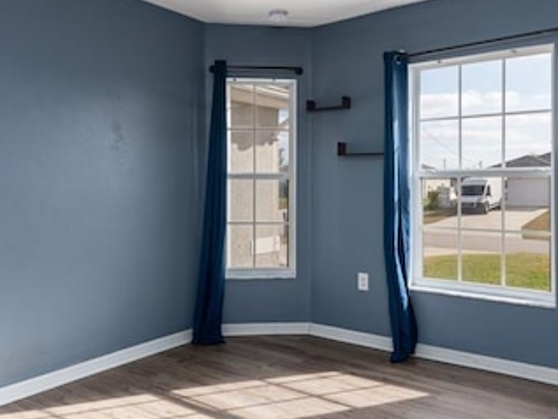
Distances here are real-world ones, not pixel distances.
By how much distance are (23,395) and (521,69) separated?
3.67 m

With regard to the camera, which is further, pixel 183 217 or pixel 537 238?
pixel 183 217

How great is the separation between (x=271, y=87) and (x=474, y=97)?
5.24 ft

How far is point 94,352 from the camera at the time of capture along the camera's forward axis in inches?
135

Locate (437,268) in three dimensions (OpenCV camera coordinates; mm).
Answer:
(1148, 426, 3853)

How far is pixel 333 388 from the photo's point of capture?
10.5 ft

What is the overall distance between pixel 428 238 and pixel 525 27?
154 cm

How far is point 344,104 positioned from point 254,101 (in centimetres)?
77

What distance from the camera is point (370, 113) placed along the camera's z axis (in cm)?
400

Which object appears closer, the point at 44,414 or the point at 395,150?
the point at 44,414

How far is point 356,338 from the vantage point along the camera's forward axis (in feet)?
13.4

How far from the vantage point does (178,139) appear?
159 inches

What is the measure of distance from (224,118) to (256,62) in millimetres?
557

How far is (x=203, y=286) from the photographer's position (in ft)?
13.3

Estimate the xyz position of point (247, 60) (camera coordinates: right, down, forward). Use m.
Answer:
(-0.26, -1.20, 4.22)

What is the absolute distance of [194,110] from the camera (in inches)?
163

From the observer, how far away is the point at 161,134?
389cm

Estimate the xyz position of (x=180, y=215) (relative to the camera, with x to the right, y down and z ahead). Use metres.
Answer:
(-0.77, 0.05, 4.06)

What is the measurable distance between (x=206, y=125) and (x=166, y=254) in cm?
108

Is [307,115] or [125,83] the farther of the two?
[307,115]

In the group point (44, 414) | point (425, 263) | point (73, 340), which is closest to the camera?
point (44, 414)

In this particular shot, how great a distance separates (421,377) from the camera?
3372mm

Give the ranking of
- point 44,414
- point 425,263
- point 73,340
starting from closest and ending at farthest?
point 44,414, point 73,340, point 425,263
